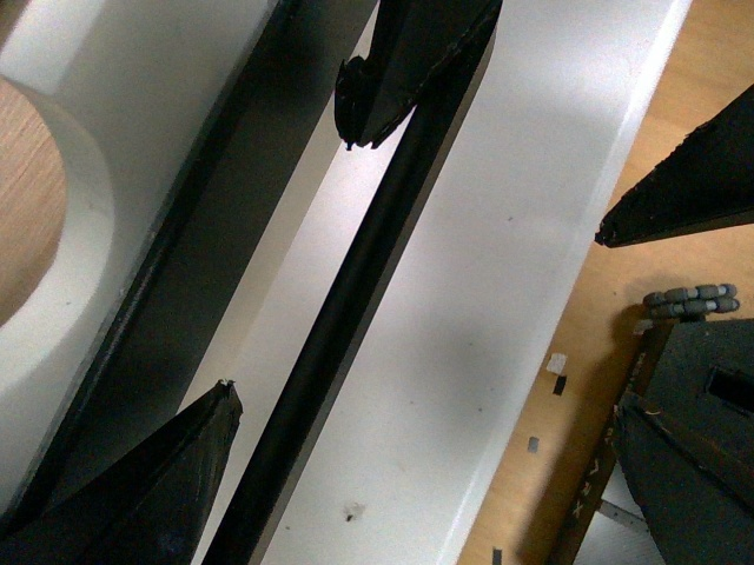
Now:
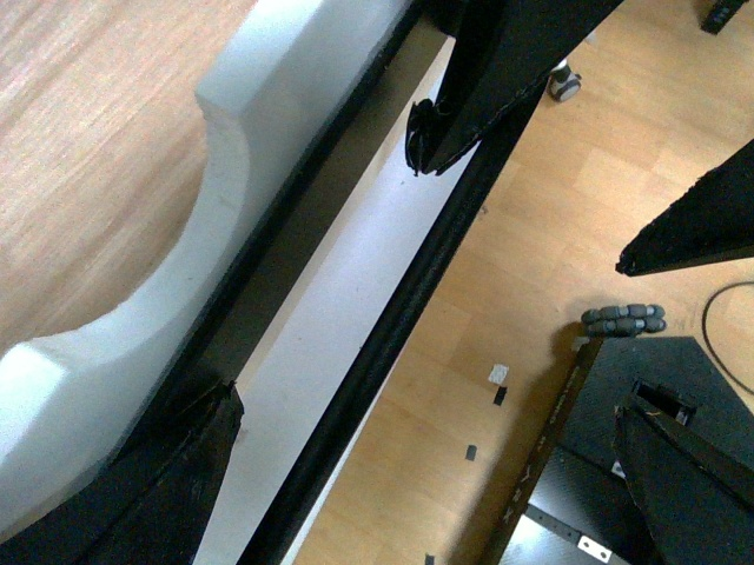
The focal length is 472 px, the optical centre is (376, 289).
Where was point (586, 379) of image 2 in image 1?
[655, 367]
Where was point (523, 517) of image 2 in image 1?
[597, 513]
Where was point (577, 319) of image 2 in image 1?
[639, 302]
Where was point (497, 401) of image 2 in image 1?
[557, 391]
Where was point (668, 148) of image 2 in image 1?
hidden
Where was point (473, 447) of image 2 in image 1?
[534, 439]
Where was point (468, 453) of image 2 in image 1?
[529, 445]
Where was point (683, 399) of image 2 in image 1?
out of view
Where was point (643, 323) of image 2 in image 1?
[715, 304]
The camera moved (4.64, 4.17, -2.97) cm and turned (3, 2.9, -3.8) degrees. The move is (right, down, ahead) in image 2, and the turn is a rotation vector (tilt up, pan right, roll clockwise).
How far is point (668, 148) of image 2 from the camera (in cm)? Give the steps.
Match in image 1: hidden, so can't triangulate
Depth by eye: about 97.3 cm
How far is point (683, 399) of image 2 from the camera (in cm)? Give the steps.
Match in image 1: out of view, so can't triangulate
Depth by eye: about 77.9 cm
